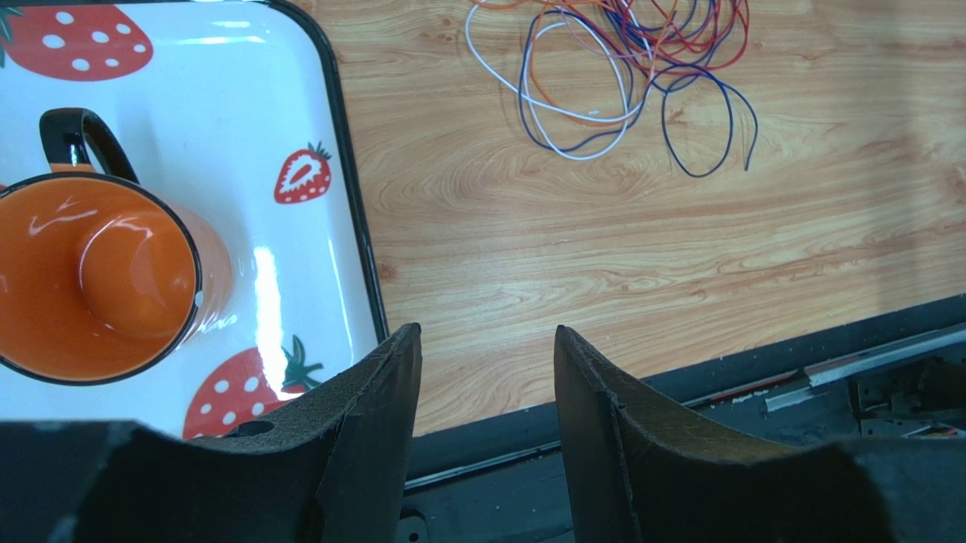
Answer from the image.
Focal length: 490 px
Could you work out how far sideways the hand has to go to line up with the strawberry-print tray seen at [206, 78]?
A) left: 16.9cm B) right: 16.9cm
A) left: 16.9cm

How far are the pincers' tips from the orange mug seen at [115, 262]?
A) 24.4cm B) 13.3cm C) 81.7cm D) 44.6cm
A) 24.4cm

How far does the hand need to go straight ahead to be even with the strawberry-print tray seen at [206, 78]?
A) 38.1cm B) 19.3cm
B) 19.3cm

